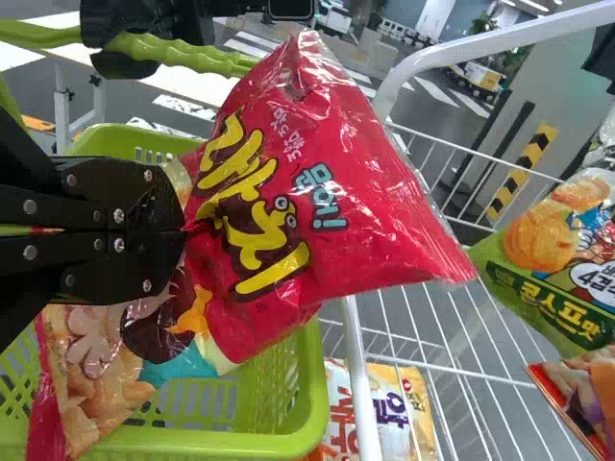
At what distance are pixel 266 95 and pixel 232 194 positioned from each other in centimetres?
5.5

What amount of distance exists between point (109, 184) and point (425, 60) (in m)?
0.27

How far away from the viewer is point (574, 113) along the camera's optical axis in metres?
2.19

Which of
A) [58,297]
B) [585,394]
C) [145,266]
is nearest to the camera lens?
[58,297]

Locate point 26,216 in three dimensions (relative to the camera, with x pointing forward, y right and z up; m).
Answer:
(0.099, -0.075, 0.003)

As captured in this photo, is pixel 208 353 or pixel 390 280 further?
pixel 208 353

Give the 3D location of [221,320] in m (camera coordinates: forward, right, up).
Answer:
(0.174, -0.041, -0.042)

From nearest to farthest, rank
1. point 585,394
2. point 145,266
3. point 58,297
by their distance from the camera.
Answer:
point 58,297 → point 145,266 → point 585,394

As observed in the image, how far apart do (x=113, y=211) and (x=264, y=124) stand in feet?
0.26

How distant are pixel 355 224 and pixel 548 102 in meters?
2.85

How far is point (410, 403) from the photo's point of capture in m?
0.49

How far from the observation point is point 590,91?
211.0cm

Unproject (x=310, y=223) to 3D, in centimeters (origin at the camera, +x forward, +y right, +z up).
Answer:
(14.9, 0.0, 0.2)

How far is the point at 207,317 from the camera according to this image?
0.580 feet

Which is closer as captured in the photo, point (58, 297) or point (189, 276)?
point (58, 297)

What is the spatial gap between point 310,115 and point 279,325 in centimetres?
9.1

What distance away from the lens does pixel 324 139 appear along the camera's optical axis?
0.522ft

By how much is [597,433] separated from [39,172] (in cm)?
33.0

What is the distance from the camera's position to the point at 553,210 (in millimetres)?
343

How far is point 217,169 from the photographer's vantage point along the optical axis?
190 mm

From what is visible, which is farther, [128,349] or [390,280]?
[128,349]

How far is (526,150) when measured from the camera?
8.341 ft

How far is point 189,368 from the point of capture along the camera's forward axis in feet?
0.58
